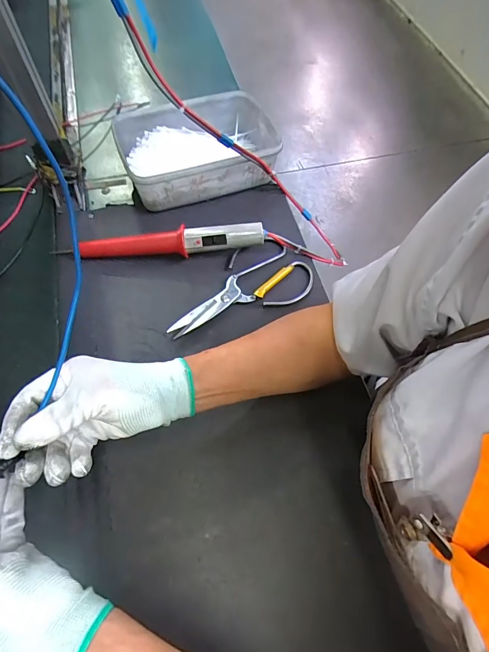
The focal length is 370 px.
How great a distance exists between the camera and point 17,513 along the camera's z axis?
314mm

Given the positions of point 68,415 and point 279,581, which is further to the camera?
point 279,581

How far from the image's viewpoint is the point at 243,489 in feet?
1.271

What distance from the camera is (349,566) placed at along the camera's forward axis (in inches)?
14.34

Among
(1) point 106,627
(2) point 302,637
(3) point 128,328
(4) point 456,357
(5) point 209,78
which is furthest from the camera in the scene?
(5) point 209,78

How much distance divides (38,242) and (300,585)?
1.696 ft

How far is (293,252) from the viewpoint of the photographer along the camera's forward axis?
1.740 feet

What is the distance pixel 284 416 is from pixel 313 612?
18.2cm

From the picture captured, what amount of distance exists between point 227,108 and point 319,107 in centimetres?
222.9

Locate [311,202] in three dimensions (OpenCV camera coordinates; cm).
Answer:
(29.7, -54.7, 165.2)

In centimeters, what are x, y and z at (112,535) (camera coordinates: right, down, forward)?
(-12.7, 20.1, 35.8)

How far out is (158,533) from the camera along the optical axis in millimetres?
362

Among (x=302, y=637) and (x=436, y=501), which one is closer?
(x=436, y=501)

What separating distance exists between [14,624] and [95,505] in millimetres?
144

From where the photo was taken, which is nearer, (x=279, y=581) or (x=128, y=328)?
(x=279, y=581)

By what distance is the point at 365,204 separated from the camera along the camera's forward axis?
174.4 centimetres

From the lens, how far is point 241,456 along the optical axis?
1.317 feet

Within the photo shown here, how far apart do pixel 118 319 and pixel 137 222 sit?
0.170 meters

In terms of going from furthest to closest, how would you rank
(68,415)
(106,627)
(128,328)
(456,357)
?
1. (128,328)
2. (68,415)
3. (106,627)
4. (456,357)

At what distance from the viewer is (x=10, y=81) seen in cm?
42.6

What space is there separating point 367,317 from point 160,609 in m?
0.317

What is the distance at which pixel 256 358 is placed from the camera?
363mm

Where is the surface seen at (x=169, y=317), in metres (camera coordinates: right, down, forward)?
(-0.096, -0.011, 0.477)
